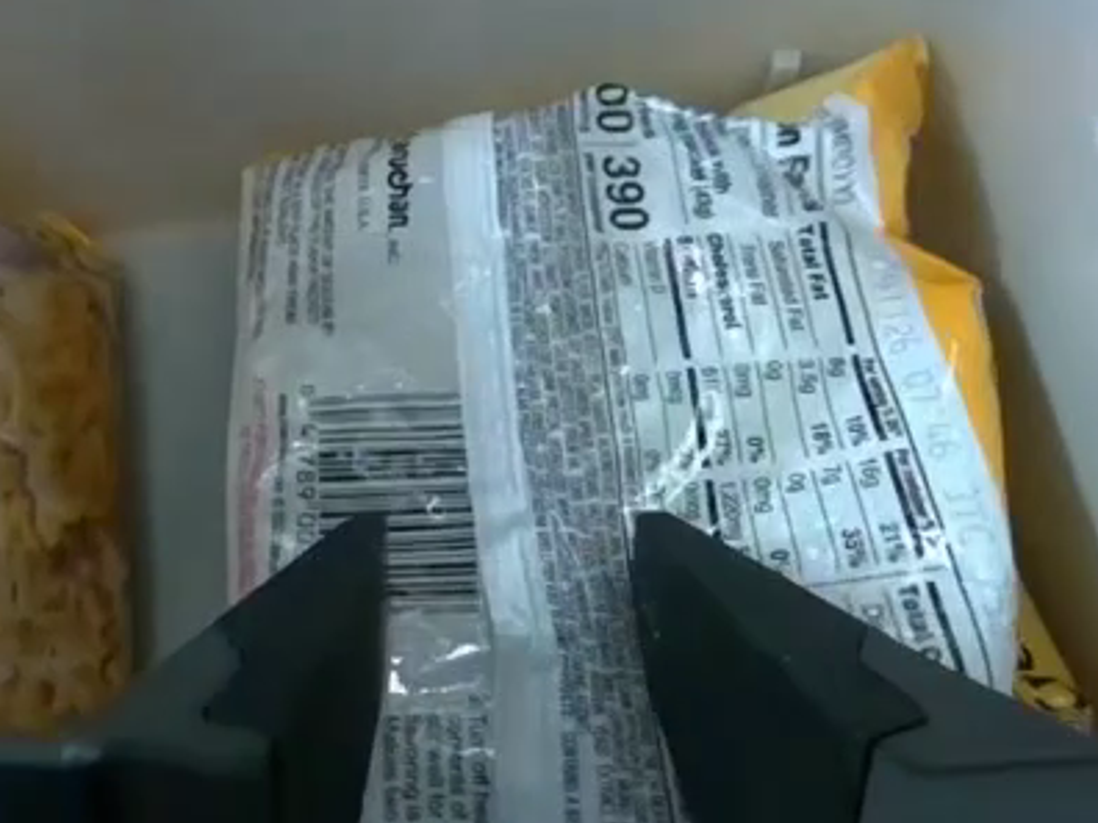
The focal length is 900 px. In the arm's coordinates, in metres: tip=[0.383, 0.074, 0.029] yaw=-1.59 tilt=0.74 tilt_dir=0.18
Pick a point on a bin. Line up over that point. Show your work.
Bin: pixel (142, 42)
Spot straight below the gripper: (525, 559)
Gap right in the picture: about -0.057 m
Gap up in the picture: about 0.083 m
Picture right, in the arm's axes = (cos(yaw), sin(yaw)) = (cos(-1.59), sin(-1.59)) = (-0.019, -1.000)
Picture up, in the arm's axes = (-sin(yaw), cos(yaw)) = (1.000, -0.019)
Move = gap right * picture right + gap up * picture up = -0.057 * (-0.019, -1.000) + 0.083 * (1.000, -0.019) = (0.084, 0.055) m
New position = tip + move = (0.383, 0.074) + (0.084, 0.055) = (0.467, 0.129) m
Distance to move = sqrt(0.084^2 + 0.055^2) = 0.100 m
Lined up to begin with (within 0.02 m)? 0.100 >= 0.02, so no
